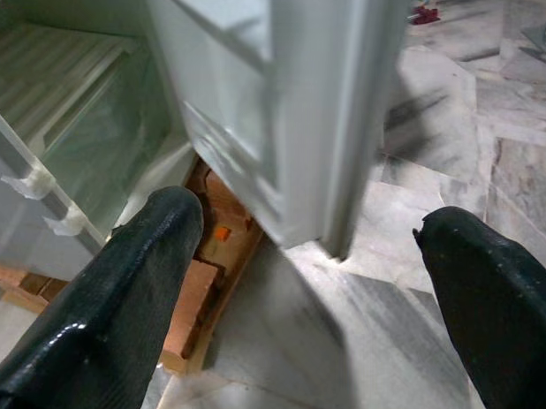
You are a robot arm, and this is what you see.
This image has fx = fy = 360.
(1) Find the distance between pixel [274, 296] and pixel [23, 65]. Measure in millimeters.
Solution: 669
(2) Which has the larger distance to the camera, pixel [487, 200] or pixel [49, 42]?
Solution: pixel [487, 200]
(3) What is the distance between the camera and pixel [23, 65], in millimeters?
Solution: 572
